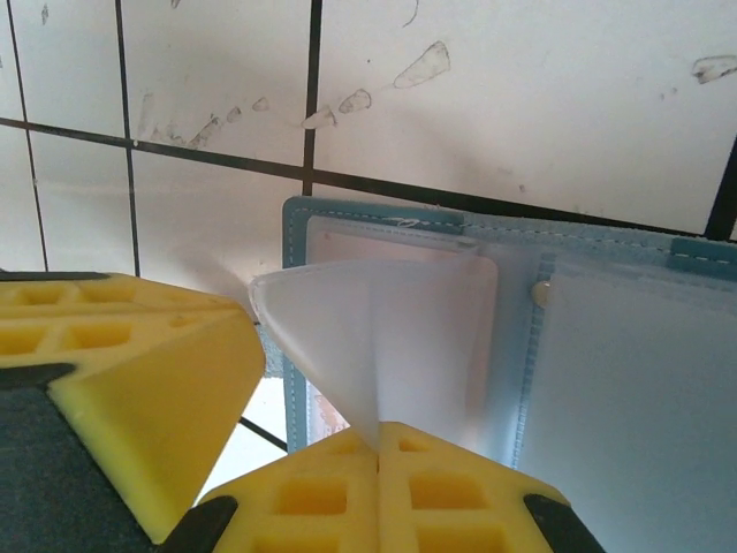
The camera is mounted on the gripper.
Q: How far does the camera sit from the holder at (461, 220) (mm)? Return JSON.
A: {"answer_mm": 106}
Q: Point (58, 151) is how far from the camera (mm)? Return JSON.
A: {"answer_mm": 225}
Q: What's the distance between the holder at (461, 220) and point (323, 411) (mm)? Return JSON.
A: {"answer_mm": 79}
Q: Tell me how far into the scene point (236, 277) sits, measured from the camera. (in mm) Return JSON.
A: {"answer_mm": 164}
